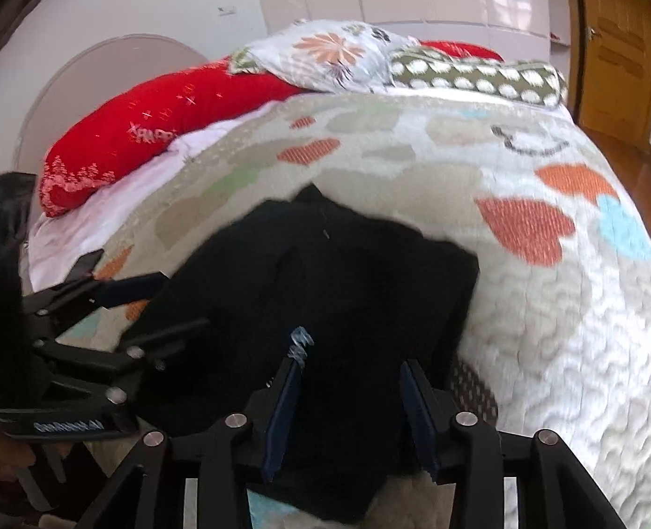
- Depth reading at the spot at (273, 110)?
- 603 mm
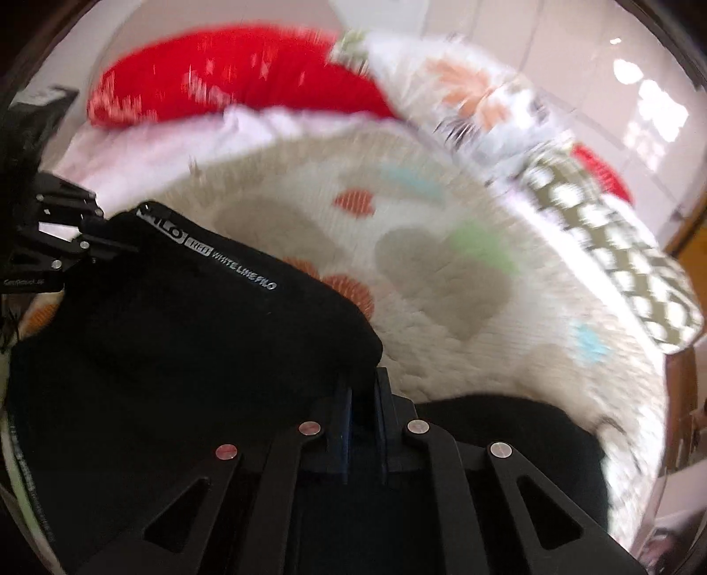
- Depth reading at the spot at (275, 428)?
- 104 mm
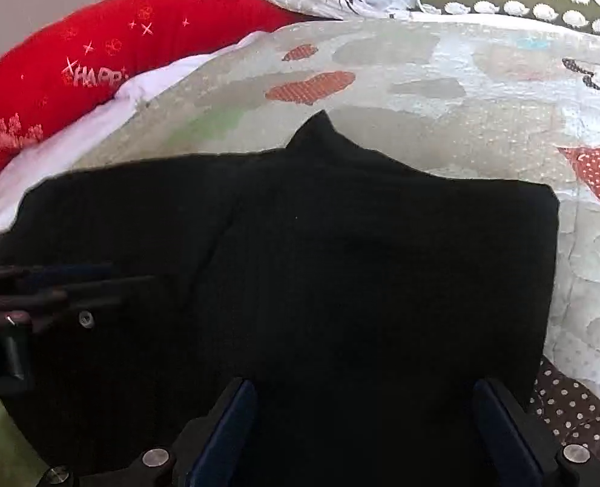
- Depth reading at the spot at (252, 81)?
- 421 mm
